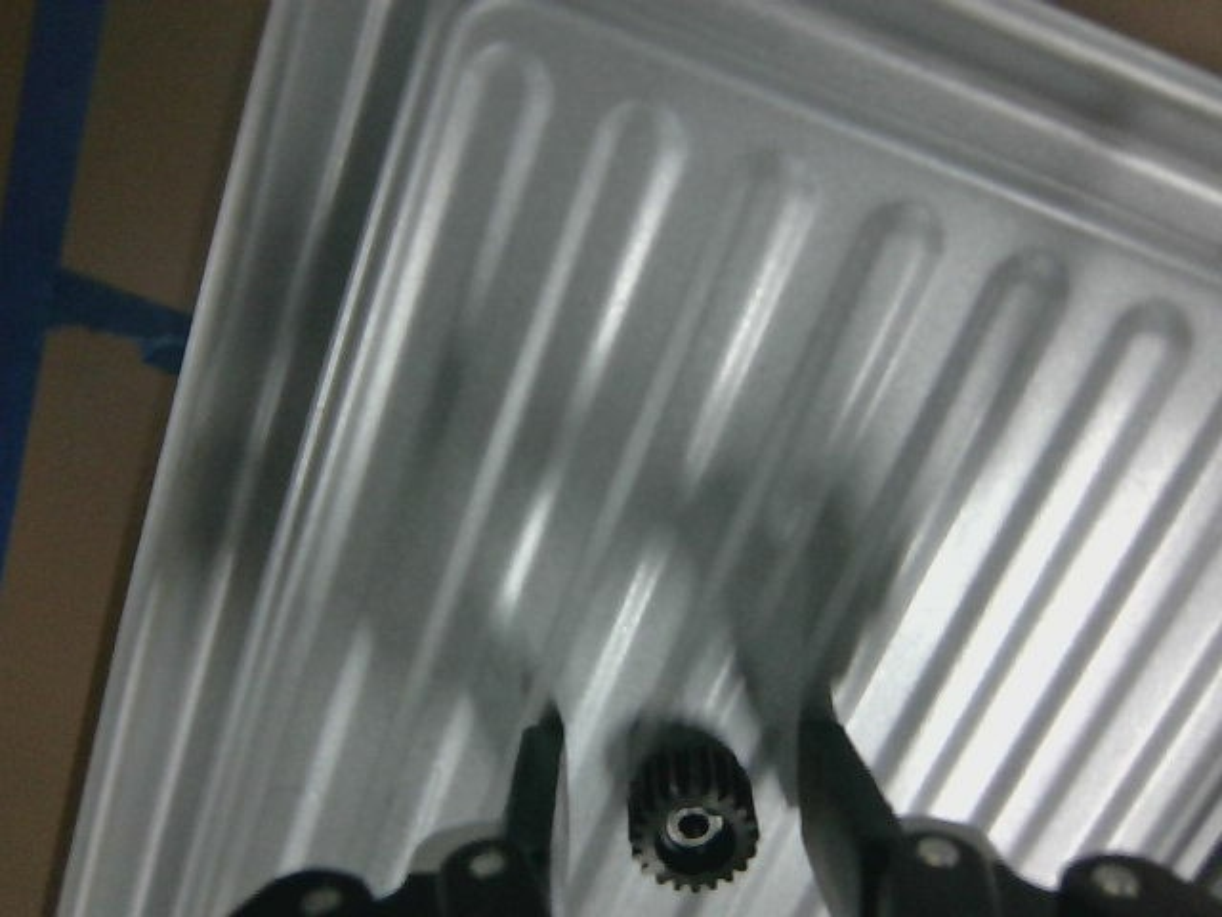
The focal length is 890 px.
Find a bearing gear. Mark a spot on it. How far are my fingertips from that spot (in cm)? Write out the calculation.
Where the fingertips would meet: at (680, 778), depth ≈ 16.0 cm
Bearing gear: at (694, 830), depth ≈ 14.8 cm
Ahead = object depth − fingertip depth = 14.8 − 16.0 = -1.2 cm
Right of the fingertips ≈ 0.1 cm
Down from the fingertips ≈ 0.4 cm
Distance = √(ahead² + right² + down²) = √((-1.2)² + 0.1² + 0.4²) = 1.3 cm
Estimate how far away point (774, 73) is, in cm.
12.4
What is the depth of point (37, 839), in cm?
16.5
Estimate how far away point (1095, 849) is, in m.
0.16
